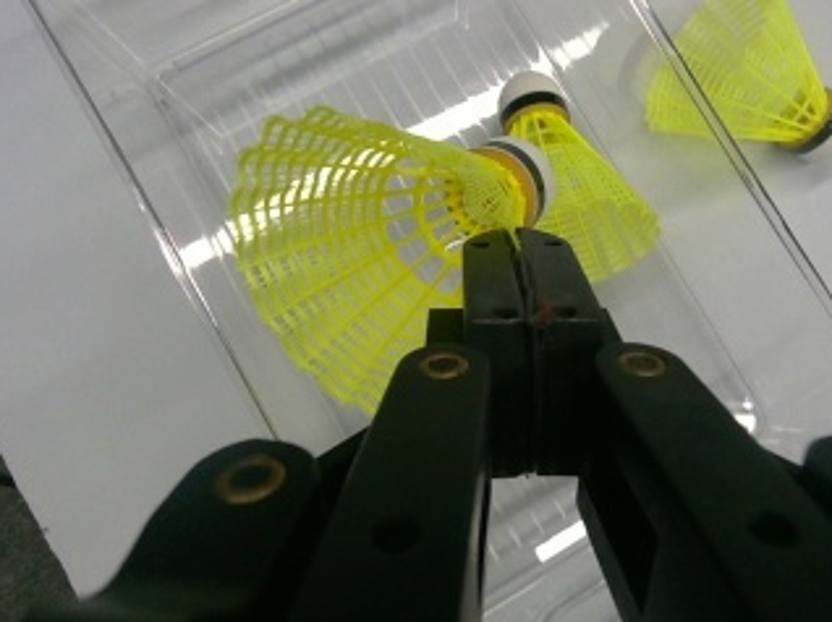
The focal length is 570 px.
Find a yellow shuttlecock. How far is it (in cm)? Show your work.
Location: (603, 228)
Endpoints: (502, 95), (629, 264)
Span in pixels = √((629 − 502)² + (264 − 95)²) = 211 px
Actual span ≈ 8.0 cm
Depth = focal length × actual span / span in pixels = 570 × 8.0 / 211 = 21.6 cm
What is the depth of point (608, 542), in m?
0.078
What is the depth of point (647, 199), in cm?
23.6
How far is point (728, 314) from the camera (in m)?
0.234
